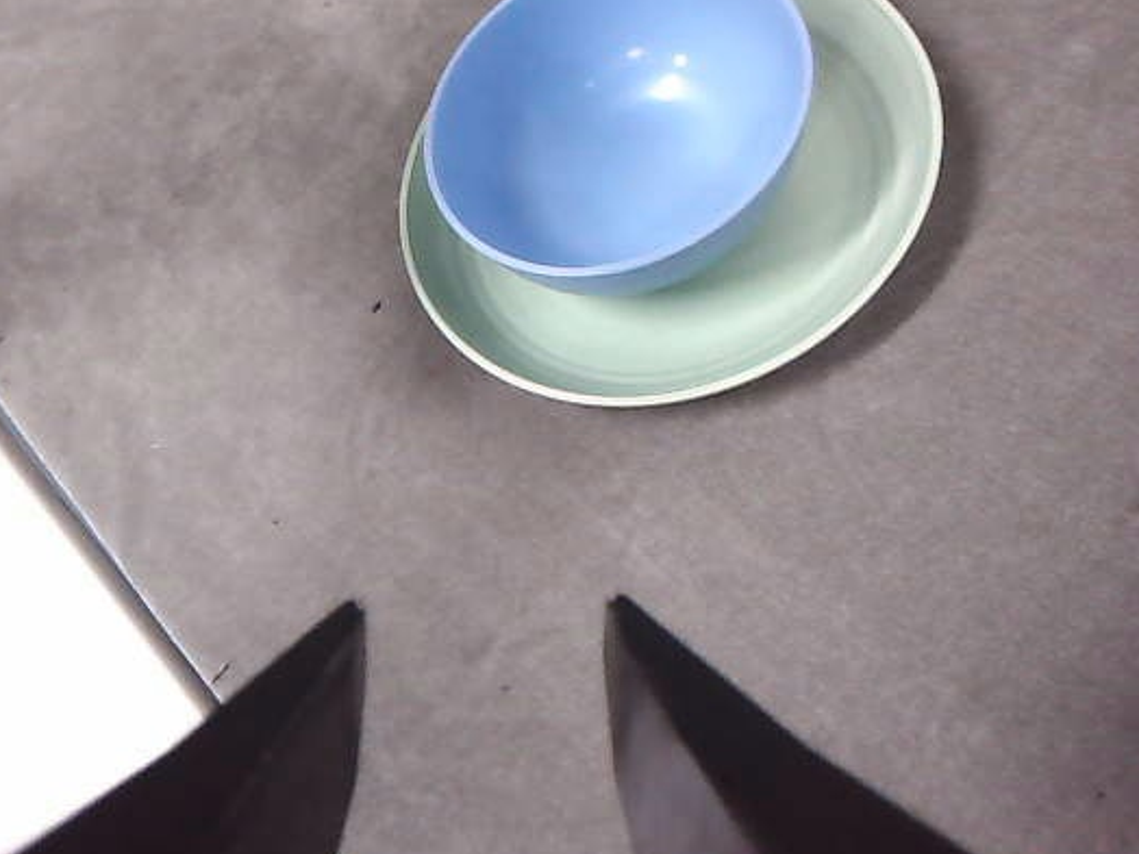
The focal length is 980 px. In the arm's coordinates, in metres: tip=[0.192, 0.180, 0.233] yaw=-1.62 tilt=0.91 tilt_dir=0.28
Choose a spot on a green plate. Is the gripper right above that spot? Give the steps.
Green plate: at (846, 214)
Where the gripper would land: (744, 793)
Offset right in the image ≈ 0.059 m
Offset up in the image ≈ 0.189 m
Image right, in the arm's axes = (cos(yaw), sin(yaw)) = (cos(-1.62), sin(-1.62)) = (-0.049, -0.999)
Image up, in the arm's axes = (-sin(yaw), cos(yaw)) = (0.999, -0.049)
Move = offset right × image right + offset up × image up = 0.059 × (-0.049, -0.999) + 0.189 × (0.999, -0.049) = (0.186, -0.068) m
Goal = tip + move = (0.192, 0.180) + (0.186, -0.068) = (0.378, 0.112) m
Distance to move = √(0.186² + (-0.068)²) = 0.198 m
Lined up (within 0.02 m)? 0.198 ≥ 0.02, so no
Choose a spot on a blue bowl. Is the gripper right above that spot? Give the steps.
Blue bowl: at (620, 111)
Where the gripper would land: (744, 793)
Offset right in the image ≈ -0.016 m
Offset up in the image ≈ 0.252 m
Image right, in the arm's axes = (cos(yaw), sin(yaw)) = (cos(-1.62), sin(-1.62)) = (-0.049, -0.999)
Image up, in the arm's axes = (-sin(yaw), cos(yaw)) = (0.999, -0.049)
Move = offset right × image right + offset up × image up = -0.016 × (-0.049, -0.999) + 0.252 × (0.999, -0.049) = (0.253, 0.004) m
Goal = tip + move = (0.192, 0.180) + (0.253, 0.004) = (0.445, 0.184) m
Distance to move = √(0.253² + 0.004²) = 0.253 m
Lined up (within 0.02 m)? 0.253 ≥ 0.02, so no
